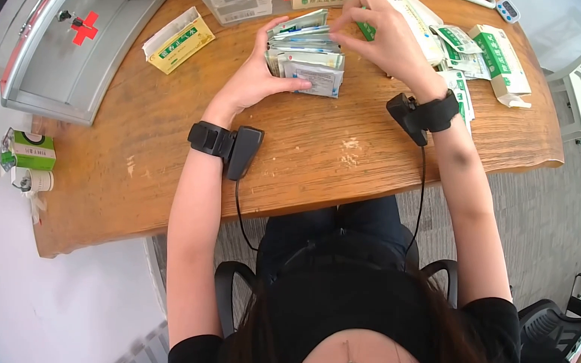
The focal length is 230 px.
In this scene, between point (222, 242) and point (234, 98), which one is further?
point (222, 242)

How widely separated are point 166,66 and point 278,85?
21.5 cm

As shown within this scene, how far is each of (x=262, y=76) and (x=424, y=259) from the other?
3.726 ft

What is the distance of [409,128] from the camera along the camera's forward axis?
0.232 m

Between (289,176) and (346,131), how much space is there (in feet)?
0.327

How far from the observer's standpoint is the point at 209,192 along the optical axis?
10.90 inches

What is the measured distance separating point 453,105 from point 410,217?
3.032 ft

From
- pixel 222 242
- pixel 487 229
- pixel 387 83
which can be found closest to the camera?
pixel 487 229

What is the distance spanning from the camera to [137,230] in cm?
34.1

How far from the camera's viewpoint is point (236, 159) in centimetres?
27.9

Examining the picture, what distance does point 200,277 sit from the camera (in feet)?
0.823

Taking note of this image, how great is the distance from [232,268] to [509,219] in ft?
4.823

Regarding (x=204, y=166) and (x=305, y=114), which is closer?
(x=204, y=166)

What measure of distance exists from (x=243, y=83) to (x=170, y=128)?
16.4cm

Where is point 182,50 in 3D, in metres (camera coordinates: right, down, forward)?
(-0.176, -0.216, 0.303)

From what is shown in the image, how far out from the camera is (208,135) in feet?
0.818

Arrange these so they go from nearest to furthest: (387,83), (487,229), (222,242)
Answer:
(487,229), (387,83), (222,242)

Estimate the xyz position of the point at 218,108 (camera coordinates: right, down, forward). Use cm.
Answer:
(-8.3, -8.5, 24.8)

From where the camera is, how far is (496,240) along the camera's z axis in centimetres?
19.3

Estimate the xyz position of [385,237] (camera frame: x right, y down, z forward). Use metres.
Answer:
(0.220, 0.129, 0.493)

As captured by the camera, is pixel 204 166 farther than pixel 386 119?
No

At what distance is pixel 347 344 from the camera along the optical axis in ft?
0.495

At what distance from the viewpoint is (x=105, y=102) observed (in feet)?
1.150
